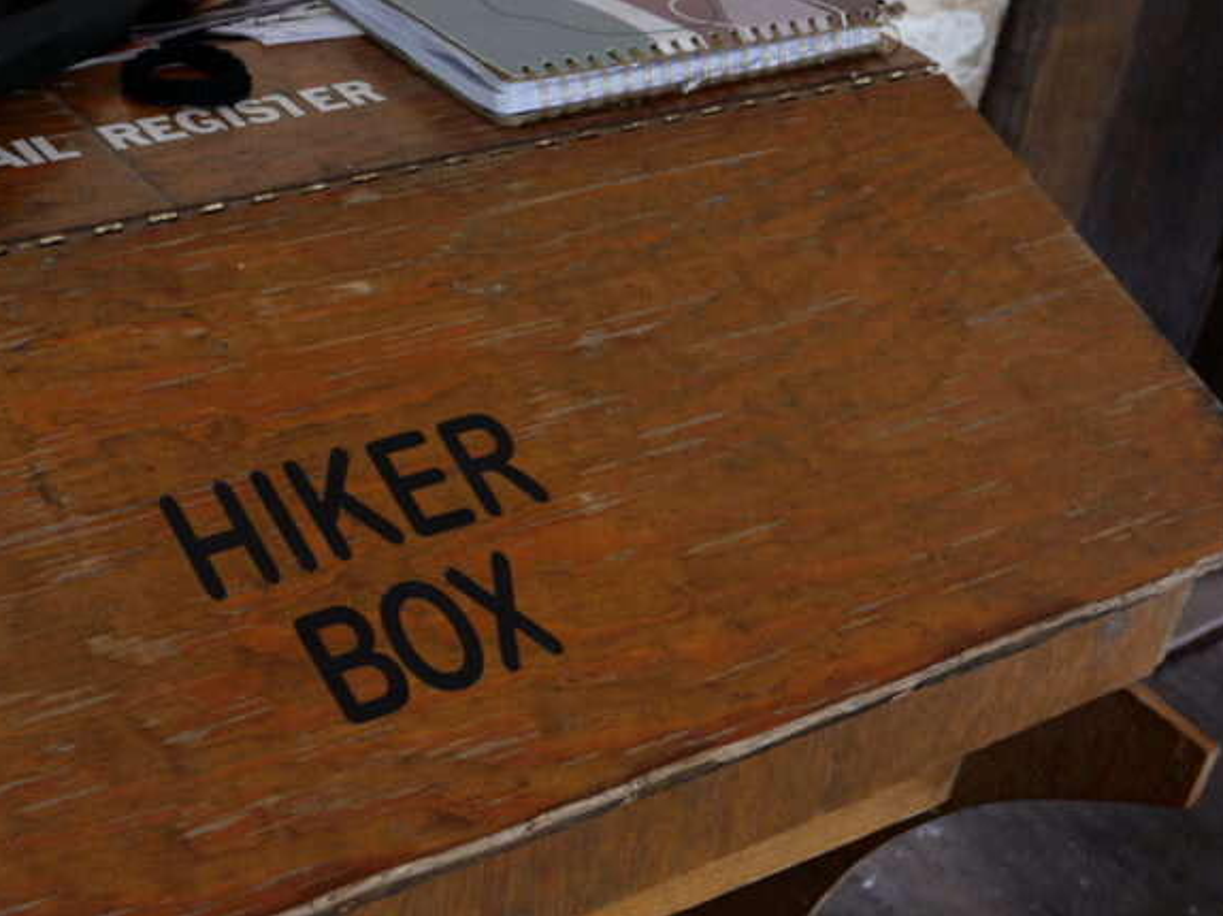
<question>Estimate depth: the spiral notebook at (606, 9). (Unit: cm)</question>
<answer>The range from the camera to the spiral notebook at (606, 9) is 115.0cm.</answer>
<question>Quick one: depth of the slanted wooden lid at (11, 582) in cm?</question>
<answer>In camera coordinates, the slanted wooden lid at (11, 582) has a depth of 85.2cm.</answer>
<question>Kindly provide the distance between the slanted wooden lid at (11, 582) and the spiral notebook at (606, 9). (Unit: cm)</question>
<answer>The estimated distance from the spiral notebook at (606, 9) to the slanted wooden lid at (11, 582) is 49.4cm.</answer>
